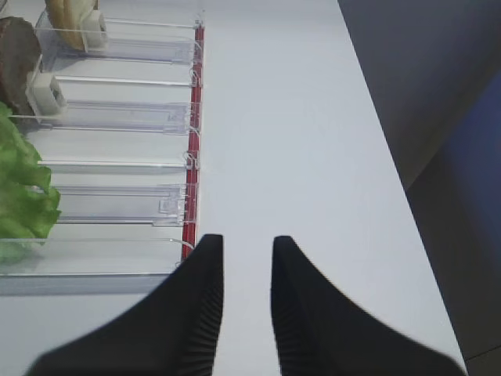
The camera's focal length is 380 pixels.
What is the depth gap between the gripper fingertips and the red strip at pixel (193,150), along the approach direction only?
Approx. 25.2 centimetres.
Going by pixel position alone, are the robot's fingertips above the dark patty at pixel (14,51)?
No.
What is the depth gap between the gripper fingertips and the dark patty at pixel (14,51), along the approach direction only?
Approx. 22.4 centimetres.
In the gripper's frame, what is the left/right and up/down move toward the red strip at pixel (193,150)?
5.6 centimetres left and 4.5 centimetres down.
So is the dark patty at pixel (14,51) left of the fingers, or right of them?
Left.
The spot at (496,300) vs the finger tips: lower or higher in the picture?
Lower.
